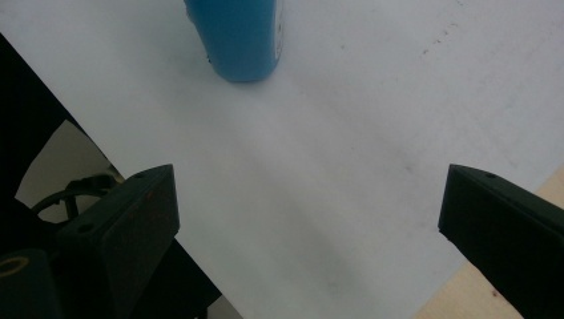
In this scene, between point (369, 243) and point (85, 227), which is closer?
point (85, 227)

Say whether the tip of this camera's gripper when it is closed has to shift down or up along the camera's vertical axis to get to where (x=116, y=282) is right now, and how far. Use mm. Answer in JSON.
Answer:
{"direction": "down", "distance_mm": 20}

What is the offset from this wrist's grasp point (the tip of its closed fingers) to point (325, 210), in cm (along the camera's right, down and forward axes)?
(1.9, 2.6, 7.1)

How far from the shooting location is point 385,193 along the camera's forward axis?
7.31 inches

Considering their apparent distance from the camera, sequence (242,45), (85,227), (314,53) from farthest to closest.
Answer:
(314,53) > (242,45) > (85,227)

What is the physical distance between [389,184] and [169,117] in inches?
5.87

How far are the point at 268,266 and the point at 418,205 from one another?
0.339 ft

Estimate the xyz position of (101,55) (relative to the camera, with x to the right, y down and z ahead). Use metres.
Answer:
(-0.121, -0.070, 0.193)

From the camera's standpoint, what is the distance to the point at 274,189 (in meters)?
0.18

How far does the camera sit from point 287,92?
19.3cm

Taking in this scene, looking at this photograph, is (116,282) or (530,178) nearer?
(116,282)

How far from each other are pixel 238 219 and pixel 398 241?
0.333ft

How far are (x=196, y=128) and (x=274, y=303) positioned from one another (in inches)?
4.75

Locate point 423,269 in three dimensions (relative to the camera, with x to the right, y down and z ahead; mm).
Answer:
(89, 69, 180)

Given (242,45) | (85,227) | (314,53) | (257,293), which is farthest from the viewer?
(314,53)

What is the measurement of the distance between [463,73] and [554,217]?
6.51 inches

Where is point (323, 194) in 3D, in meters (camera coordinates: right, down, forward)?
(0.027, 0.023, 0.185)

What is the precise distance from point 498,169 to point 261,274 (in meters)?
0.17

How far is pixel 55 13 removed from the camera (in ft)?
0.64

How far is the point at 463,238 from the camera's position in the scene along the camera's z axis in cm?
8.6

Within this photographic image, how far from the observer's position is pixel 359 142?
190 mm

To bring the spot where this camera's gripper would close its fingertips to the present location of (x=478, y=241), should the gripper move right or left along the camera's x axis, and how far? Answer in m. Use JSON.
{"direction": "right", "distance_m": 0.046}

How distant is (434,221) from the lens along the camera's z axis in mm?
184

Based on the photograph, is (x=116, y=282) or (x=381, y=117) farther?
(x=381, y=117)

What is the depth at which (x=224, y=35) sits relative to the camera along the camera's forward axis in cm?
13.5

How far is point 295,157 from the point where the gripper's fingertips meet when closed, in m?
0.08

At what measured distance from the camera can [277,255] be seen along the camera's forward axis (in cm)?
17.9
